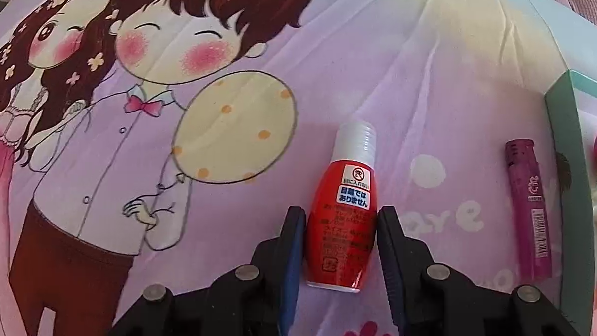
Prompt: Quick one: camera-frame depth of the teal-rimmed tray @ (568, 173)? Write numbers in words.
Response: fourteen centimetres

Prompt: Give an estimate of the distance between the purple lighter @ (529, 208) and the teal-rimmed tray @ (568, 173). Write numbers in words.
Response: four centimetres

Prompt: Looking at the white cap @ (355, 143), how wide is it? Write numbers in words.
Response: two centimetres

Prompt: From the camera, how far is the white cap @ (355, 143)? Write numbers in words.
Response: fourteen centimetres

